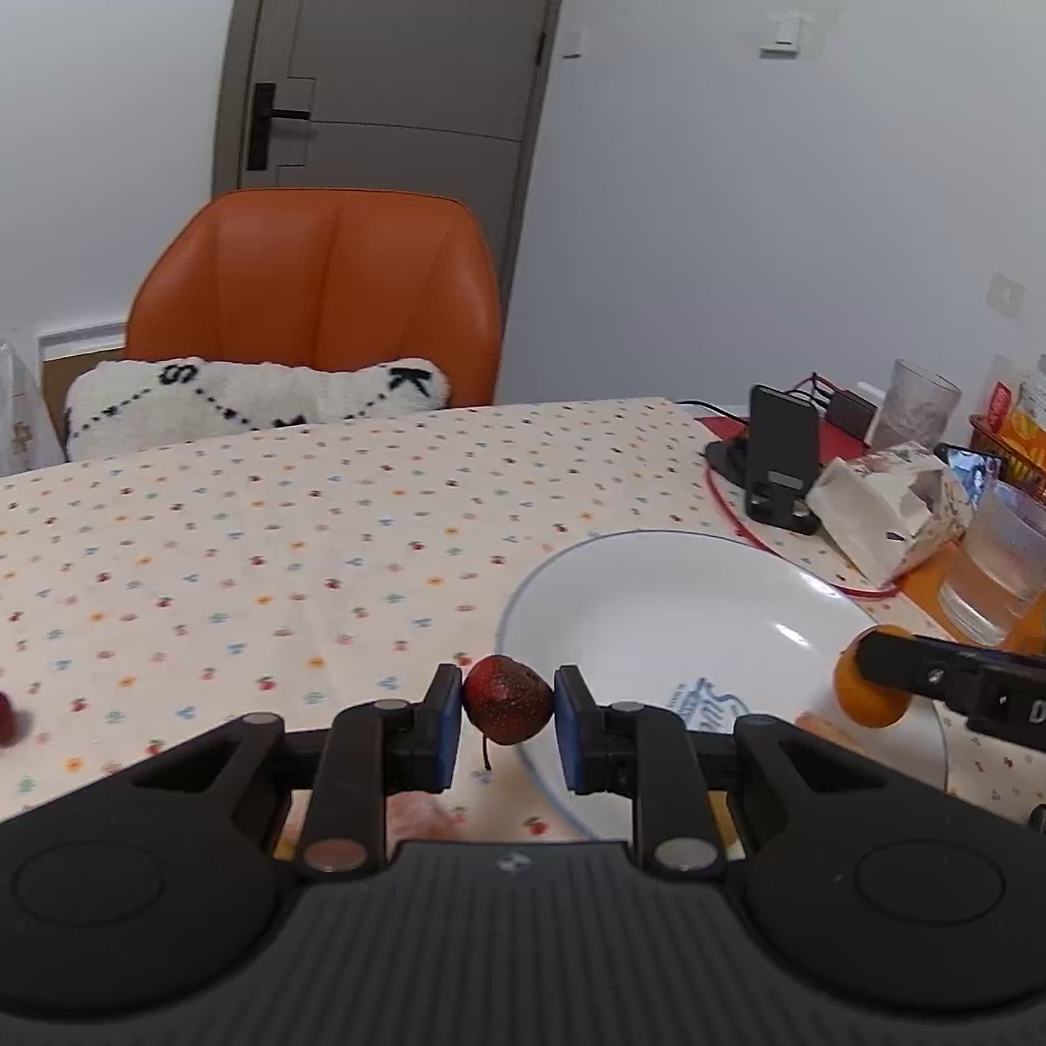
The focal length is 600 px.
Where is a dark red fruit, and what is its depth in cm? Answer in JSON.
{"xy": [506, 698], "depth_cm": 14.2}
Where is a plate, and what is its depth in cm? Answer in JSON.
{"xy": [702, 626], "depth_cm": 29.2}
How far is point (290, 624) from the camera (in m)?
0.265
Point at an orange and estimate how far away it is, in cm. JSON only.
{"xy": [872, 706], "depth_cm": 19.3}
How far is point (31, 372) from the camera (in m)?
1.108
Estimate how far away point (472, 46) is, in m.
1.220
